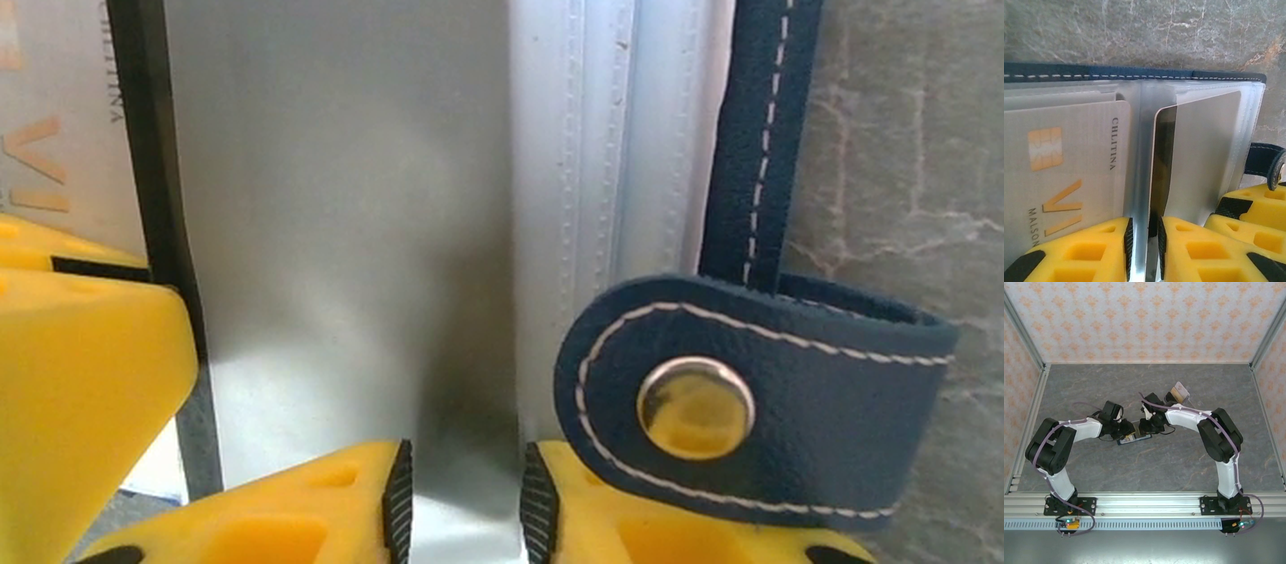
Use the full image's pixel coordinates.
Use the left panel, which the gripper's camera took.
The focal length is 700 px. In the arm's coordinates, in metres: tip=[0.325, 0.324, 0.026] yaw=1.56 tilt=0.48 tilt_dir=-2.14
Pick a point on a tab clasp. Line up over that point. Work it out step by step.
Tab clasp: at (732, 401)
Spot straight below the gripper: (472, 470)
Offset right in the image: about 0.032 m
Offset up in the image: about 0.024 m
Image right, in the arm's axes = (cos(yaw), sin(yaw)) = (cos(1.56), sin(1.56)) = (0.011, 1.000)
Image up, in the arm's axes = (-sin(yaw), cos(yaw)) = (-1.000, 0.011)
Move = offset right * image right + offset up * image up = 0.032 * (0.011, 1.000) + 0.024 * (-1.000, 0.011) = (-0.024, 0.032) m
Target = tip + move = (0.325, 0.324) + (-0.024, 0.032) = (0.301, 0.356) m
Distance to move = sqrt((-0.024)^2 + 0.032^2) = 0.040 m
Already lined up (within 0.02 m)? 0.040 >= 0.02, so no
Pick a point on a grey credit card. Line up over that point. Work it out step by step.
Grey credit card: at (337, 196)
Spot straight below the gripper: (472, 470)
Offset right in the image: about -0.016 m
Offset up in the image: about 0.037 m
Image right, in the arm's axes = (cos(yaw), sin(yaw)) = (cos(1.56), sin(1.56)) = (0.011, 1.000)
Image up, in the arm's axes = (-sin(yaw), cos(yaw)) = (-1.000, 0.011)
Move = offset right * image right + offset up * image up = -0.016 * (0.011, 1.000) + 0.037 * (-1.000, 0.011) = (-0.037, -0.016) m
Target = tip + move = (0.325, 0.324) + (-0.037, -0.016) = (0.288, 0.308) m
Distance to move = sqrt((-0.037)^2 + (-0.016)^2) = 0.040 m
Already lined up (within 0.02 m)? 0.040 >= 0.02, so no
